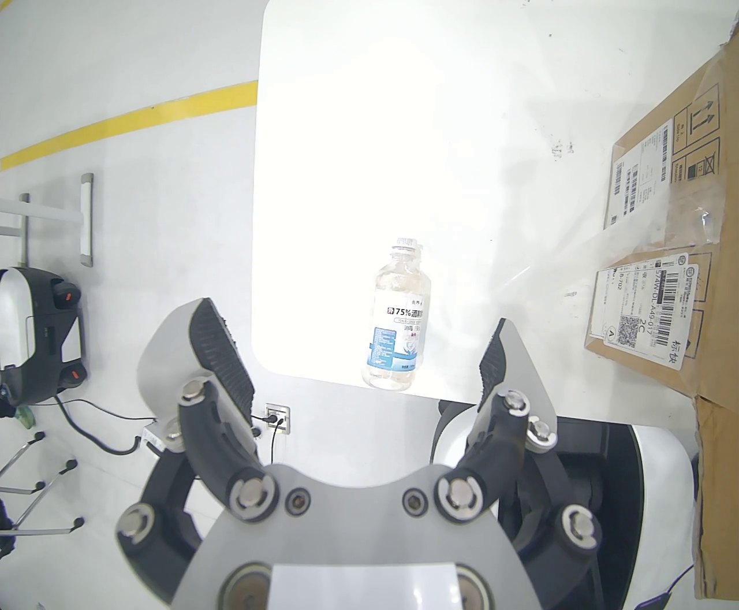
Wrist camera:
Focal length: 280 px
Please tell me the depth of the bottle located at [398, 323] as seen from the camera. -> 12.3 inches
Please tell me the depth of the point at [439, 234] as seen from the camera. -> 13.8 inches
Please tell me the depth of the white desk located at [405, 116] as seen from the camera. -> 13.7 inches
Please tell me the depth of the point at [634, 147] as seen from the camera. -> 9.8 inches
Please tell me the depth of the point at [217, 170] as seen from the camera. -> 44.1 inches
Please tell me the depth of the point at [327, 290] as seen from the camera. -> 15.6 inches
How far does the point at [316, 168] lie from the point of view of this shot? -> 15.2 inches
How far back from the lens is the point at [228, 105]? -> 42.9 inches
